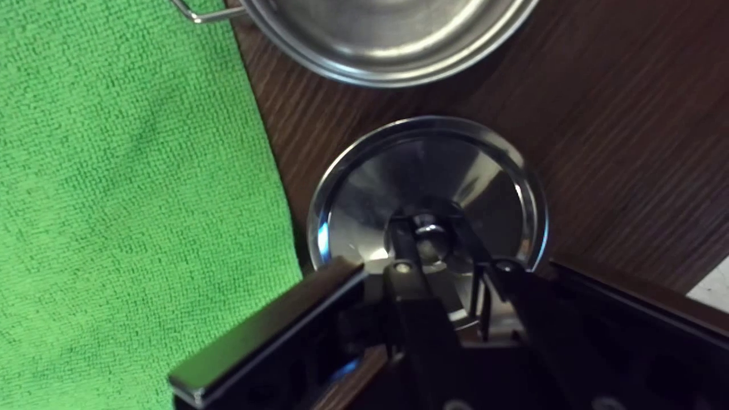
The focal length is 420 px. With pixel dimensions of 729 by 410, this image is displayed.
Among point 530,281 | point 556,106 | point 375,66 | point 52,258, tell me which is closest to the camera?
point 530,281

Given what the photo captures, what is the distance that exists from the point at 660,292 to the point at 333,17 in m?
0.13

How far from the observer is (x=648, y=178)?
17.0 cm

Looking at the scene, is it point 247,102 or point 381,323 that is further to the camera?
point 247,102

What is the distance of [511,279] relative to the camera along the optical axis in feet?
0.38

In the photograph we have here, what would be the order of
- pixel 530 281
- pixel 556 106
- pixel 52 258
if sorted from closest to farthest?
pixel 530 281 < pixel 556 106 < pixel 52 258

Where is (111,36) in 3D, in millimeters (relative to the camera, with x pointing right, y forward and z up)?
(-92, 151, 62)

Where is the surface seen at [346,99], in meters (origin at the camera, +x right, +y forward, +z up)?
(-0.007, 0.160, 0.041)

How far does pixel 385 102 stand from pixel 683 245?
144mm

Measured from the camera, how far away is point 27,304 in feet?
0.63

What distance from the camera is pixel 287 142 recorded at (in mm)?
167

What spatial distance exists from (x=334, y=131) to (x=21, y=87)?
118 mm

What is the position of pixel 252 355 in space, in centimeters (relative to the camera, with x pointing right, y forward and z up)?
(-2.5, 9.1, -3.2)

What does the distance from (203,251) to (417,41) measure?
0.405ft

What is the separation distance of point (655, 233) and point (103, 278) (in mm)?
243

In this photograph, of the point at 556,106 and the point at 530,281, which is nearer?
the point at 530,281

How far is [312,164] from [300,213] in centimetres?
2.3

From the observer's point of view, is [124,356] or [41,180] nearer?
[41,180]

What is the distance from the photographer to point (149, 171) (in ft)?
0.55

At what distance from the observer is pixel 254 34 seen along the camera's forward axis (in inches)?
6.05

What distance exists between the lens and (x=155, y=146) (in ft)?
0.54

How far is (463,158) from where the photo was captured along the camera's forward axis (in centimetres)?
16.6

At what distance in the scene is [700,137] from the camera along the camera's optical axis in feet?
0.54
